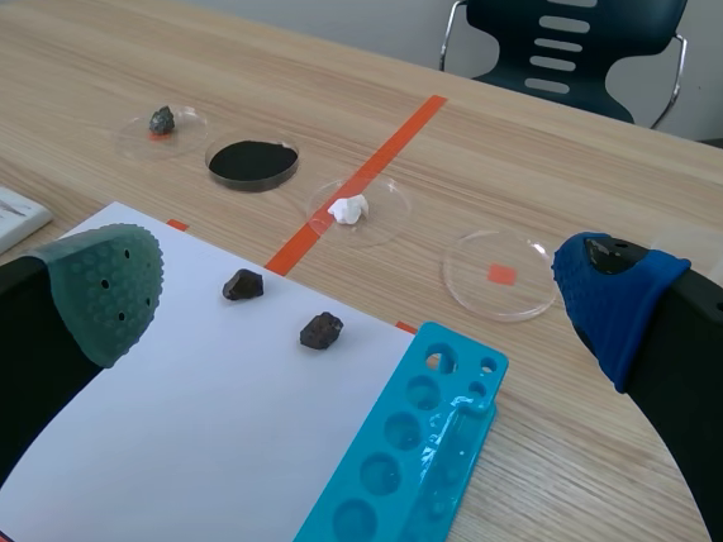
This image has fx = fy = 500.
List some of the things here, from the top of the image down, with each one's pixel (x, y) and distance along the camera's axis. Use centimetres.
1. dark brown rock: [162, 122]; 50.1 cm
2. clear petri dish: [134, 139]; 50.3 cm
3. black powder dish: [242, 165]; 47.8 cm
4. clear petri dish: [390, 207]; 45.2 cm
5. white crumpled piece: [348, 212]; 42.5 cm
6. clear petri dish: [496, 275]; 40.1 cm
7. dark brown rock: [245, 284]; 35.9 cm
8. dark brown rock: [326, 328]; 33.3 cm

